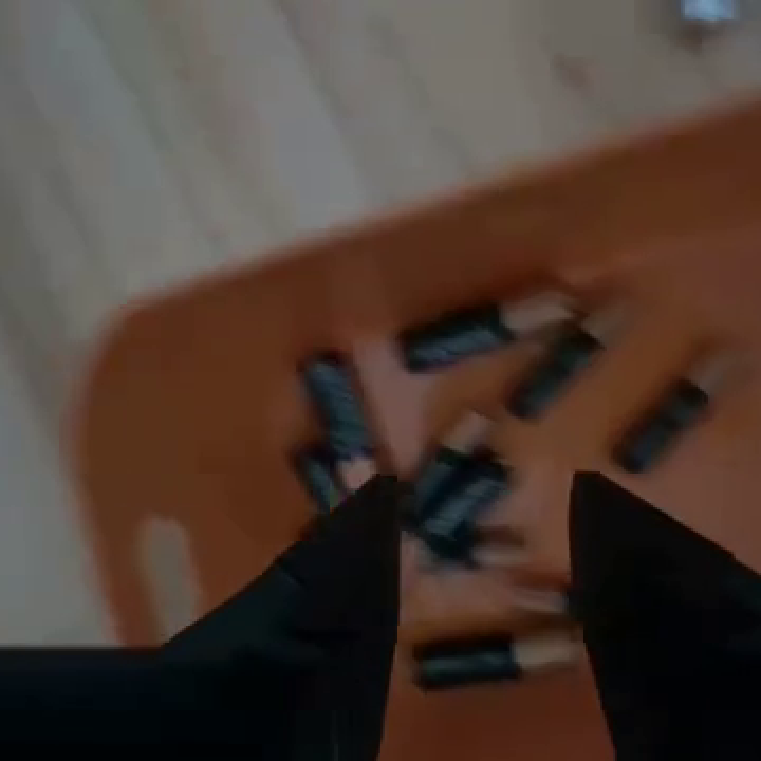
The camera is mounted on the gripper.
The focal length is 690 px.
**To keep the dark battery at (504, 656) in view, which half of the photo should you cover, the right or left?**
left

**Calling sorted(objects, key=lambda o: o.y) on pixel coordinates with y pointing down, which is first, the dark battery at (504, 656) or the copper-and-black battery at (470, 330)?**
the copper-and-black battery

